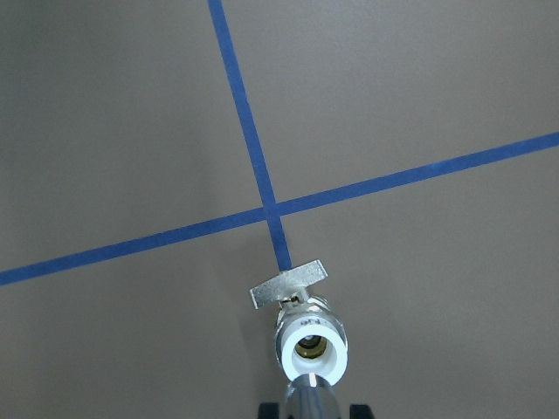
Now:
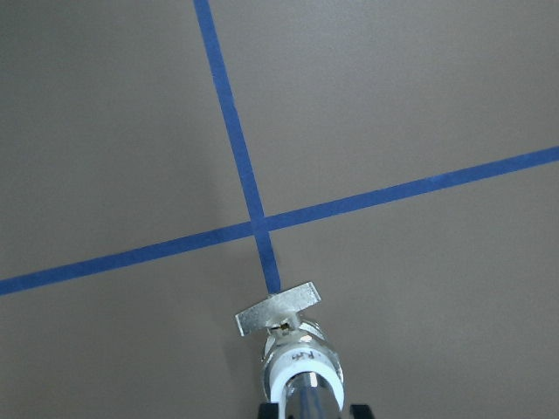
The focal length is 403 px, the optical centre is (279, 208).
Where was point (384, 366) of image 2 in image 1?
[389, 341]
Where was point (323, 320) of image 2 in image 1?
[330, 298]
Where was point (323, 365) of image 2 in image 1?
[329, 329]
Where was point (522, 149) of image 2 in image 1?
[519, 136]
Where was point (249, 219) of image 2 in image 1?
[261, 205]
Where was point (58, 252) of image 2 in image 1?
[89, 237]
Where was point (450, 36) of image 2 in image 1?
[448, 31]
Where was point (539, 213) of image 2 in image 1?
[536, 197]
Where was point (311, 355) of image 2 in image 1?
[318, 322]
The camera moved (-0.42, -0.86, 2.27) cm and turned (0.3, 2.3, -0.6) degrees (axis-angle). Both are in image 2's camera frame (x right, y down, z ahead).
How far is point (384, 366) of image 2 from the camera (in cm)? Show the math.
Same point in image 1: (389, 341)
Lens distortion: small
Corrected for the turn = (389, 341) rotated by (-0.3, -2.3, 0.6) degrees = (371, 343)
Parallax in y = 343 - 366 = -23 px
Pixels from centre = 343 - 208 = 135 px
Depth = (focal length * move down - pixels from centre * move ahead) / parallax = (403 * (-0.86) - 135 * 2.27) / (-23) = (-346.58 - 306.45) / (-23) = -653.03 / (-23) = 28.4 cm
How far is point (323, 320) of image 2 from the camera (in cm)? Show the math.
Same point in image 1: (330, 298)
Lens distortion: small
Corrected for the turn = (330, 298) rotated by (-0.3, -2.3, 0.6) degrees = (313, 300)
Parallax in y = 300 - 320 = -20 px
Pixels from centre = 300 - 208 = 92 px
Depth = (focal length * move down - pixels from centre * move ahead) / parallax = (403 * (-0.86) - 92 * 2.27) / (-20) = (-346.58 - 208.84) / (-20) = -555.42 / (-20) = 27.8 cm
